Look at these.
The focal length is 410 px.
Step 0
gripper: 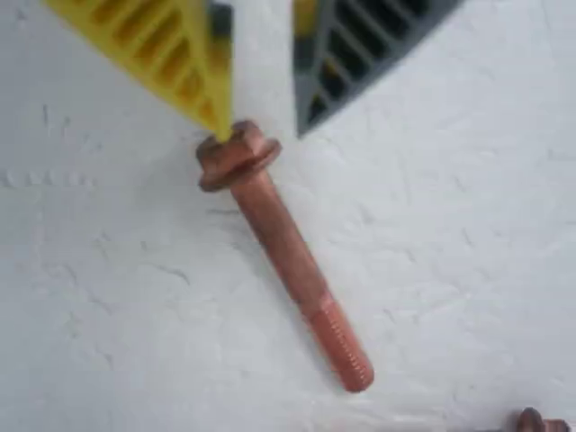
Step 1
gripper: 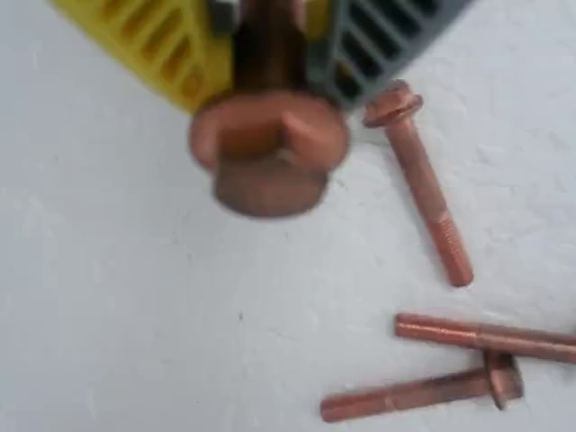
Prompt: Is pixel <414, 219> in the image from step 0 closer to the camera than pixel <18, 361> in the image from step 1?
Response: yes

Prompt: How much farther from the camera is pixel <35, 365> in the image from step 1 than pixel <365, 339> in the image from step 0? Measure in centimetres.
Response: 6.0

